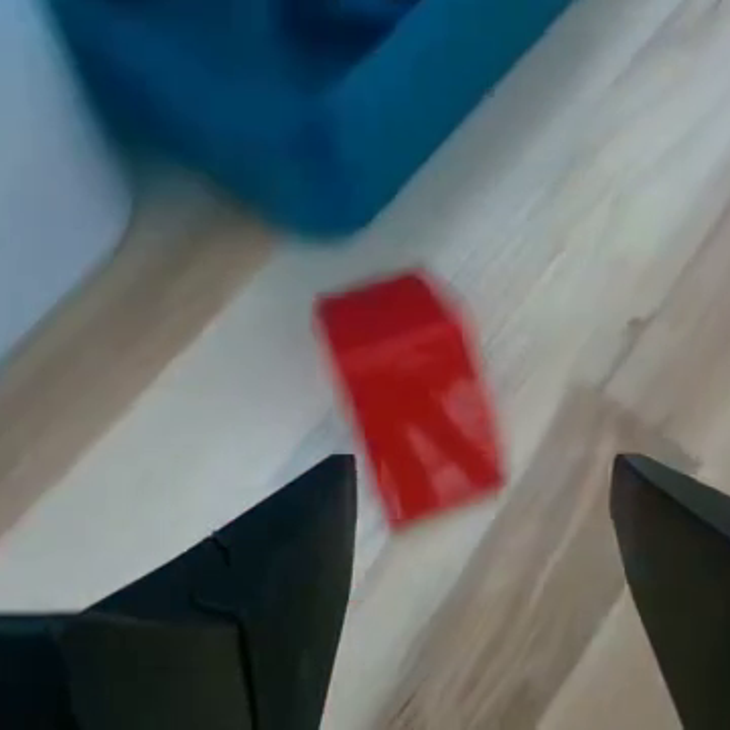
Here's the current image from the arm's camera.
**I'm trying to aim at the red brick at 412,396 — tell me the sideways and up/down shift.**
15 millimetres to the left and 0 millimetres up in the tool frame.

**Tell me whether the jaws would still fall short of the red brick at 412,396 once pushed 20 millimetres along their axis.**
Yep

